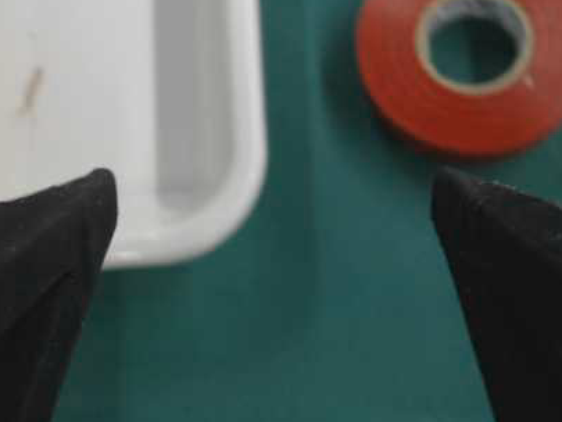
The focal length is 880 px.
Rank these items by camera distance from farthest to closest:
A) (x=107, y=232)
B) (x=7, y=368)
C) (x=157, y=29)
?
(x=157, y=29)
(x=107, y=232)
(x=7, y=368)

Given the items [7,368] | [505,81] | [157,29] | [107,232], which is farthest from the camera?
[157,29]

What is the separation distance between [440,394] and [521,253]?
164 mm

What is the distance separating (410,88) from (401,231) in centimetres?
4.6

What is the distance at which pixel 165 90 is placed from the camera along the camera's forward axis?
30.2cm

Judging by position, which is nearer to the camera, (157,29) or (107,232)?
(107,232)

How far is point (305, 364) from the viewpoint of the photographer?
0.926 feet

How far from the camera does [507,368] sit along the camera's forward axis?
13.4 cm

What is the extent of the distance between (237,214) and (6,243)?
0.139 meters

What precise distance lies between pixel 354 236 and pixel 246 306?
0.136 feet

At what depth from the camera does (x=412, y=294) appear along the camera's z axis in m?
0.283

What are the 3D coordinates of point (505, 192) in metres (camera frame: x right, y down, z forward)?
(0.036, -0.003, 0.145)

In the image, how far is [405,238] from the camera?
287 mm

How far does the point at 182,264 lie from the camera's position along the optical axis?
291 millimetres

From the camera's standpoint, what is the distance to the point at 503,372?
5.31 inches

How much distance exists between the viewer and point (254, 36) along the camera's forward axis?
0.859 feet

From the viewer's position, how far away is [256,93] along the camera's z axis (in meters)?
0.258

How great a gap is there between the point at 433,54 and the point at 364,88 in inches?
1.02

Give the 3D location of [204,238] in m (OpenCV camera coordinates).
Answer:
(-0.022, 0.008, 0.256)

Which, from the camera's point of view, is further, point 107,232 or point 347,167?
point 347,167

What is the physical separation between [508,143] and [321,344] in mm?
85

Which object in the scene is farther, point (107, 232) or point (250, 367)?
point (250, 367)

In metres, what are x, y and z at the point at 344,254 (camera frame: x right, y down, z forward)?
(0.021, 0.014, 0.288)
